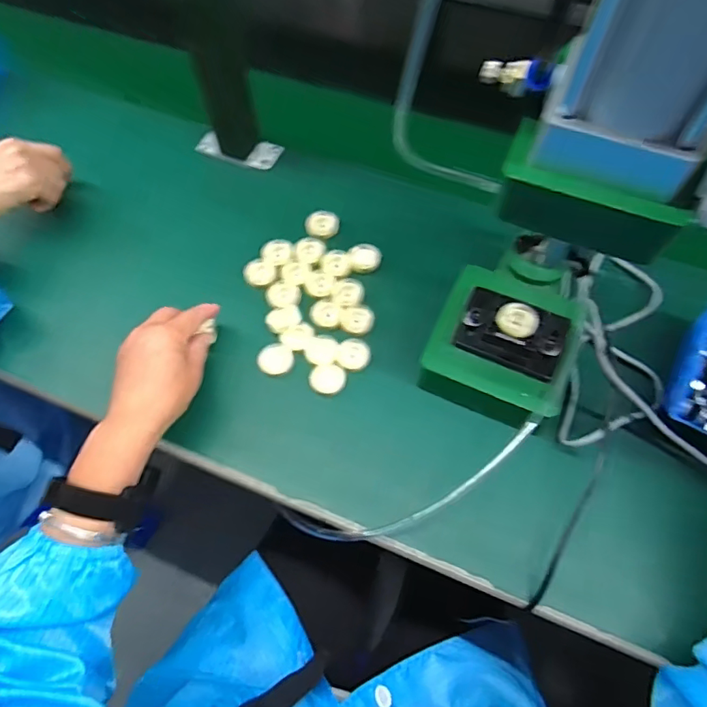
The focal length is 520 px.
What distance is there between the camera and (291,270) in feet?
1.829

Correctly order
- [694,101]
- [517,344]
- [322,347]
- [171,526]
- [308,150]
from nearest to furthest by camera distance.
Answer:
[694,101], [517,344], [322,347], [308,150], [171,526]

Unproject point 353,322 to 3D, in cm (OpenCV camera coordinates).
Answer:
(0.0, -3.2, 53.4)

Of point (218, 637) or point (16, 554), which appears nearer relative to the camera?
point (16, 554)

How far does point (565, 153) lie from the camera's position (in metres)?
0.265

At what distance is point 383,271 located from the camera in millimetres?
560

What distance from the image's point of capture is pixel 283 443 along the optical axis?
53.6 centimetres

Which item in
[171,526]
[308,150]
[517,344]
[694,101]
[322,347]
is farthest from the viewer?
[171,526]

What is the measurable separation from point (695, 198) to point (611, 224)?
0.038m

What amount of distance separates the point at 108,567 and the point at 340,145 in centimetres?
53.7

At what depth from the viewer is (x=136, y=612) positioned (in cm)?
108.1

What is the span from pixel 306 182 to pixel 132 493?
44.0 centimetres

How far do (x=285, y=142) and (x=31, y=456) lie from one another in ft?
1.796

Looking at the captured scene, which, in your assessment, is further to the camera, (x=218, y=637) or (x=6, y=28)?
(x=6, y=28)

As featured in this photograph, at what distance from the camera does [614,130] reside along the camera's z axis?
0.247 meters

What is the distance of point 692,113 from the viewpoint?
22.6 cm

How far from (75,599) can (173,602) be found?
80.9 centimetres

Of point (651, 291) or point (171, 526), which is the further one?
point (171, 526)

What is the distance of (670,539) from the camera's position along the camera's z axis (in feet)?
1.462

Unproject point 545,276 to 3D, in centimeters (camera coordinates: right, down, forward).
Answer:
(18.7, -7.5, 50.8)

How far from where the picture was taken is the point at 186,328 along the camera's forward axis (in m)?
0.463

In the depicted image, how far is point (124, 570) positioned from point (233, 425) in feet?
0.562

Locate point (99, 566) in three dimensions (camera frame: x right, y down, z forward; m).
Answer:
(-0.187, 0.157, 0.384)
